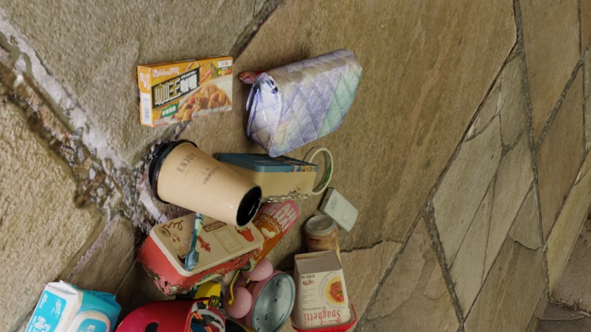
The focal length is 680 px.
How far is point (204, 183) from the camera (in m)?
0.853
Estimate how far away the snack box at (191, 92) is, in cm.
89.9
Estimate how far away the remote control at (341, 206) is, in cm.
130.3
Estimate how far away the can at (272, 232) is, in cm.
108.6
